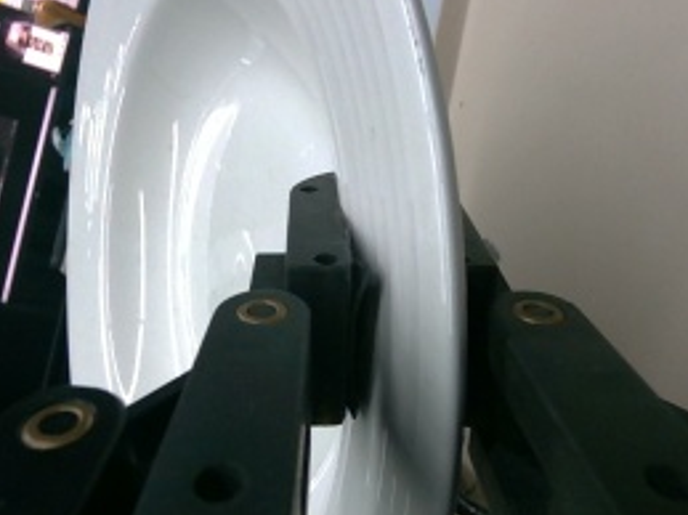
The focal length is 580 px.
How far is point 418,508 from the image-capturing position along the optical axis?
0.260 feet

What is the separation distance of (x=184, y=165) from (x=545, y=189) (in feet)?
0.44

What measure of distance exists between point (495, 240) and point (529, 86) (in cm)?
6.5

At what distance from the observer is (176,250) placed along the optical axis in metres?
0.22

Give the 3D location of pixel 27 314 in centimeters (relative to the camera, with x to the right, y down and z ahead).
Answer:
(-92.8, 16.7, 166.3)

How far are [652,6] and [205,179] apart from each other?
164 millimetres

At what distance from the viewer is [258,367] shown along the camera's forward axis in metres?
0.07

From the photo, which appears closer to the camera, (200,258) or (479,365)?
(479,365)

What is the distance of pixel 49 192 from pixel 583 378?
5.922 feet

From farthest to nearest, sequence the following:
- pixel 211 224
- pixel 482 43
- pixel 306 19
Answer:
pixel 482 43 > pixel 211 224 > pixel 306 19

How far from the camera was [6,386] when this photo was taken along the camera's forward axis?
167.0 cm

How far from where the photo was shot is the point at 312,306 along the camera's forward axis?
3.39 inches

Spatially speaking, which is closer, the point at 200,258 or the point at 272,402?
the point at 272,402

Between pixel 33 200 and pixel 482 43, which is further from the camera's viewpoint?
pixel 33 200

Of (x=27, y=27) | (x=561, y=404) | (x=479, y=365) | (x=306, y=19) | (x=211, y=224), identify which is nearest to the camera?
(x=561, y=404)

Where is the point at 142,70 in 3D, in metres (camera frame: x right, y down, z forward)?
(-0.072, -0.067, 0.202)

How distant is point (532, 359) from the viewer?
0.225 ft

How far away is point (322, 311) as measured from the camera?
0.283 feet

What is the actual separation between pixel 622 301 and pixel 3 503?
174 mm

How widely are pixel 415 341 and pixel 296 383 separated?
0.073ft

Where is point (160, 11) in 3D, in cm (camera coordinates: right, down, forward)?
(-6.1, -8.1, 18.7)

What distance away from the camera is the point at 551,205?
0.21 m

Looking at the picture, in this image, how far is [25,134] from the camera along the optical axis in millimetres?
1601
